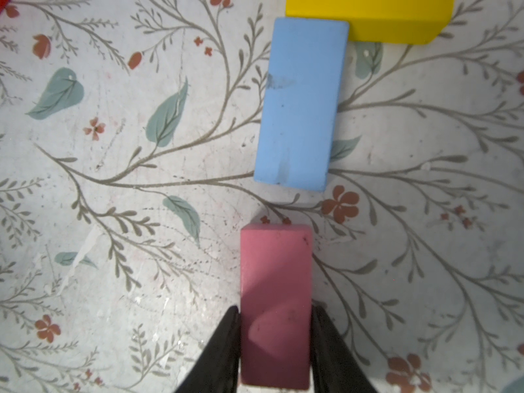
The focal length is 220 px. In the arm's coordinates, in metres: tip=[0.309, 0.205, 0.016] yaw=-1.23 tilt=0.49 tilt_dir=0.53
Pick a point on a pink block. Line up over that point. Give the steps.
Pink block: at (276, 306)
Where the gripper would land: (279, 318)
Error right in the image ≈ 0.000 m
Error up in the image ≈ 0.009 m
Image right, in the arm's axes = (cos(yaw), sin(yaw)) = (cos(-1.23), sin(-1.23)) = (0.334, -0.942)
Image up, in the arm's axes = (-sin(yaw), cos(yaw)) = (0.942, 0.334)
Move = error right × image right + error up × image up = 0.000 × (0.334, -0.942) + 0.009 × (0.942, 0.334) = (0.008, 0.003) m
Goal = tip + move = (0.309, 0.205) + (0.008, 0.003) = (0.317, 0.208) m
Distance to move = √(0.008² + 0.003²) = 0.009 m
Lined up before moving (within 0.02 m)? 0.009 < 0.02, so yes
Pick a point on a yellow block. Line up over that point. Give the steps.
Yellow block: at (368, 20)
Where the gripper would land: (279, 318)
Error right in the image ≈ 0.034 m
Error up in the image ≈ 0.111 m
Image right, in the arm's axes = (cos(yaw), sin(yaw)) = (cos(-1.23), sin(-1.23)) = (0.334, -0.942)
Image up, in the arm's axes = (-sin(yaw), cos(yaw)) = (0.942, 0.334)
Move = error right × image right + error up × image up = 0.034 × (0.334, -0.942) + 0.111 × (0.942, 0.334) = (0.116, 0.005) m
Goal = tip + move = (0.309, 0.205) + (0.116, 0.005) = (0.425, 0.210) m
Distance to move = √(0.116² + 0.005²) = 0.116 m
Lined up before moving (within 0.02 m)? 0.116 ≥ 0.02, so no
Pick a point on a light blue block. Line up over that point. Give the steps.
Light blue block: at (302, 102)
Where the gripper would land: (279, 318)
Error right in the image ≈ 0.009 m
Error up in the image ≈ 0.083 m
Image right, in the arm's axes = (cos(yaw), sin(yaw)) = (cos(-1.23), sin(-1.23)) = (0.334, -0.942)
Image up, in the arm's axes = (-sin(yaw), cos(yaw)) = (0.942, 0.334)
Move = error right × image right + error up × image up = 0.009 × (0.334, -0.942) + 0.083 × (0.942, 0.334) = (0.081, 0.019) m
Goal = tip + move = (0.309, 0.205) + (0.081, 0.019) = (0.390, 0.224) m
Distance to move = √(0.081² + 0.019²) = 0.083 m
Lined up before moving (within 0.02 m)? 0.083 ≥ 0.02, so no
